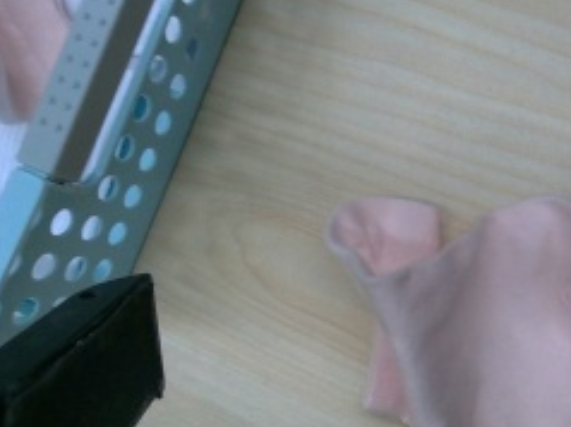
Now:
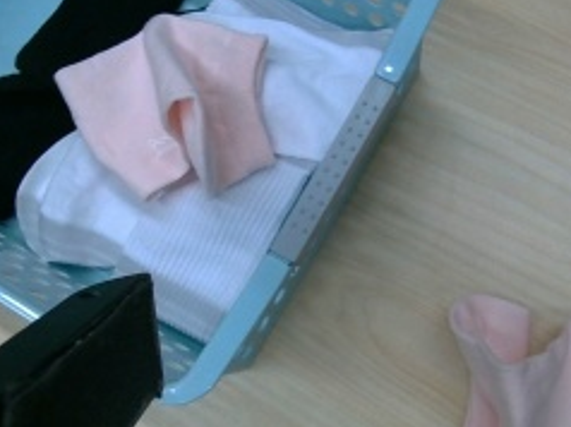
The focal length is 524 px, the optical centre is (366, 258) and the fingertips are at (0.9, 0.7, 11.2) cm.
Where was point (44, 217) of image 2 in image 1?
out of view
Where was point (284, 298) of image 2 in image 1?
[113, 232]
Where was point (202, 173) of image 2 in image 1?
out of view
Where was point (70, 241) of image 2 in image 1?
out of view
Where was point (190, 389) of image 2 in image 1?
out of view
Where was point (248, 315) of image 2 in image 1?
out of view
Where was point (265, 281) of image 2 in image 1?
[16, 207]
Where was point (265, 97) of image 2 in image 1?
out of view
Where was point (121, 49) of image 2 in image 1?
out of view
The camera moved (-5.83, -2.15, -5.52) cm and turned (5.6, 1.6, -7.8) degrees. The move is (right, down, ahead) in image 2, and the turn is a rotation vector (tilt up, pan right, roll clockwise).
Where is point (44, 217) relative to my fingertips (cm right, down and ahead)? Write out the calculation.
Match in image 1: out of view, so can't triangulate
Depth ≈ 27.4 cm
Right of the camera ≈ -17.0 cm
Down from the camera ≈ -2.2 cm
Offset = (right, down, depth) - fingertips = (-17.0, -2.2, 27.4) - (0.9, 0.7, 11.2) = (-17.9, -2.9, 16.2) cm
Would closing now pinch that exact spot? no
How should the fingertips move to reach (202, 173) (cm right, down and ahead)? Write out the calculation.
Match in image 1: out of view, so can't triangulate
Depth ≈ 23.3 cm
Right of the camera = (x - centre x) × depth / focal length = (202 - 366) × 23.3 / 524 = -7.3 cm
Down from the camera = (y - centre y) × depth / focal length = (173 - 258) × 23.3 / 524 = -3.8 cm
Offset = (right, down, depth) - fingertips = (-7.3, -3.8, 23.3) - (0.9, 0.7, 11.2) = (-8.2, -4.5, 12.1) cm
Would closing now pinch that exact spot? no
